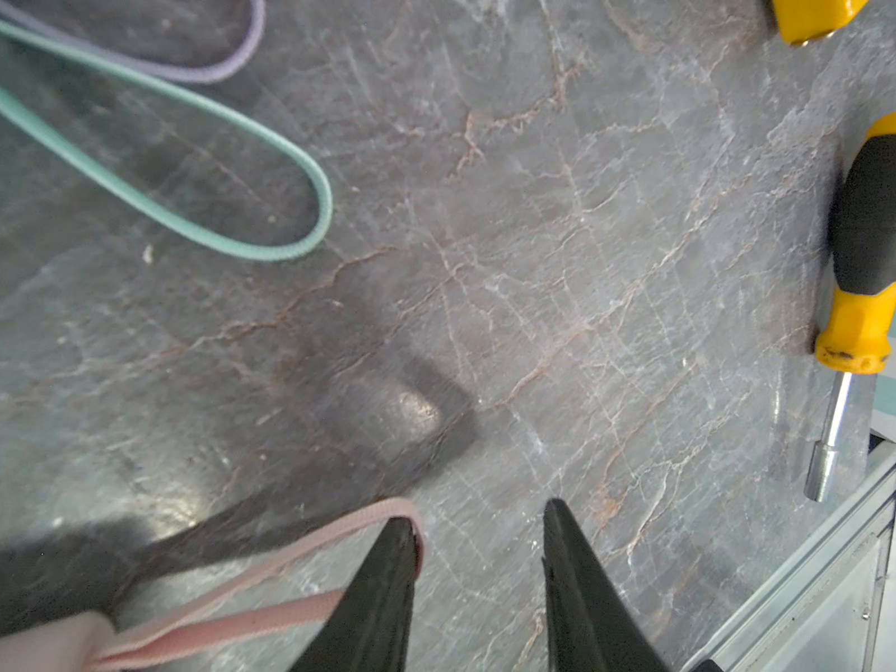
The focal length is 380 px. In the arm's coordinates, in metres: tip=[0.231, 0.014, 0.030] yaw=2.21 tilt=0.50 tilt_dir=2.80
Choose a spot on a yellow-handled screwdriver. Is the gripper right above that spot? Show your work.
Yellow-handled screwdriver: at (885, 218)
Going straight down, the gripper lands at: (446, 488)
Offset right in the image ≈ 0.179 m
Offset up in the image ≈ 0.080 m
Image right, in the arm's axes = (cos(yaw), sin(yaw)) = (cos(2.21), sin(2.21)) = (-0.597, 0.803)
Image up, in the arm's axes = (-sin(yaw), cos(yaw)) = (-0.803, -0.597)
Move = offset right · image right + offset up · image up = 0.179 · (-0.597, 0.803) + 0.080 · (-0.803, -0.597) = (-0.171, 0.096) m
New position = tip + move = (0.231, 0.014) + (-0.171, 0.096) = (0.060, 0.110) m
Distance to move = √((-0.171)² + 0.096²) = 0.196 m
Lined up (within 0.02 m)? 0.196 ≥ 0.02, so no
